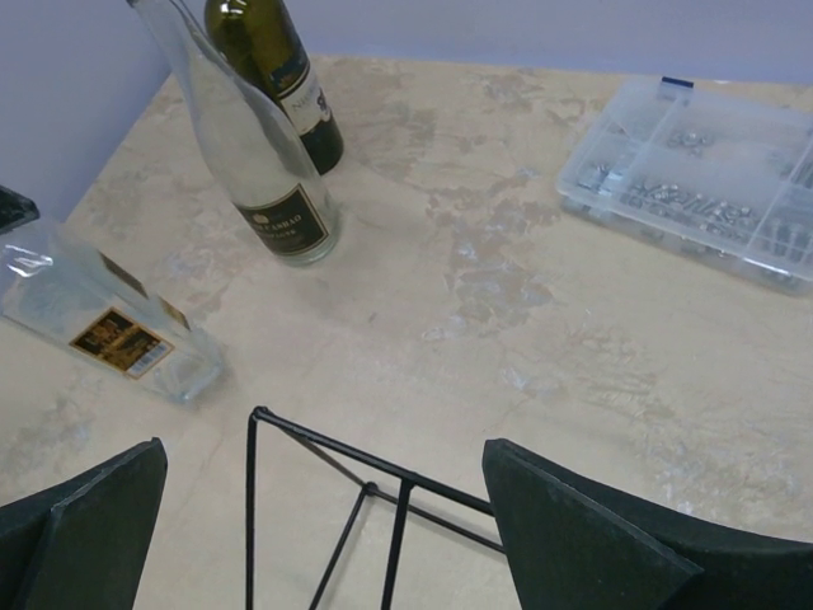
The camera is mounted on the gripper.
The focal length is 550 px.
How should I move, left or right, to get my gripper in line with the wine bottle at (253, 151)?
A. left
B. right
A
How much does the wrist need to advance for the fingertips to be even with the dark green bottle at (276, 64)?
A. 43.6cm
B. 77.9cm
A
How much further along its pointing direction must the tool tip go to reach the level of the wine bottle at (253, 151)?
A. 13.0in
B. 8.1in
A
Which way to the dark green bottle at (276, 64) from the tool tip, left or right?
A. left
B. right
A
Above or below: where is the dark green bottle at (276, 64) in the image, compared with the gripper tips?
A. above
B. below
A
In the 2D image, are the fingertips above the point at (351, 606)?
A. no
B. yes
B
